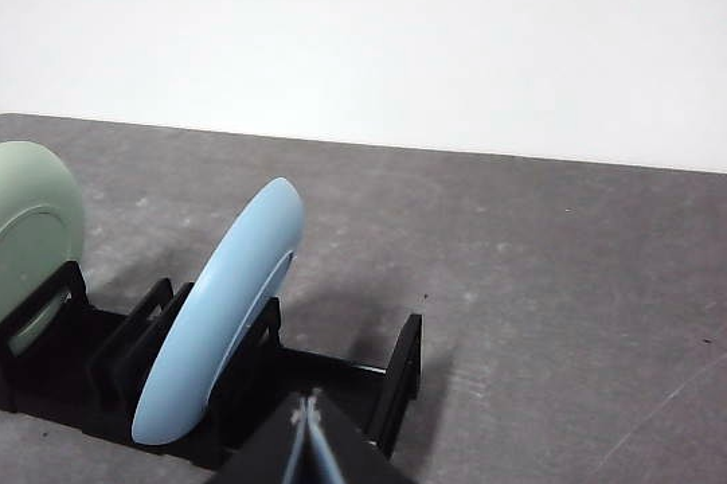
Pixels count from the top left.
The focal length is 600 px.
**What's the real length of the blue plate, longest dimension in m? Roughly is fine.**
around 0.18 m

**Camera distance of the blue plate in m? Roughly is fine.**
It's about 0.33 m away.

